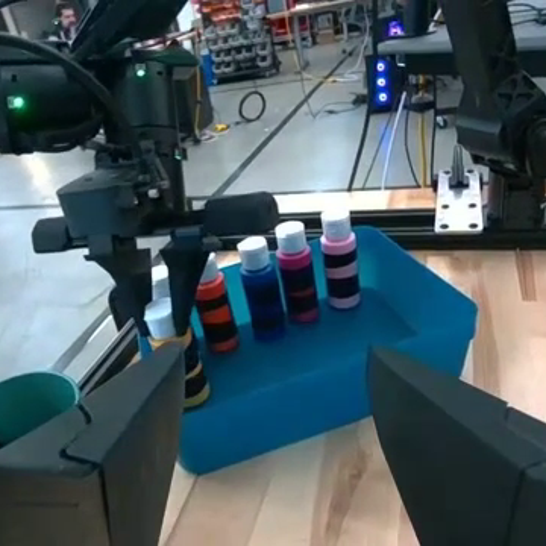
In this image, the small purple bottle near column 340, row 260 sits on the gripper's right.
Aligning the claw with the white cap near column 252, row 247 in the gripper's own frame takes 7 mm right and 70 mm down.
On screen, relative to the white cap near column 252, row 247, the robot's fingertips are lower.
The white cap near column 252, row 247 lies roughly 334 mm from the fingertips.
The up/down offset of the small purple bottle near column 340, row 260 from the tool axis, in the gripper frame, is 88 mm down.
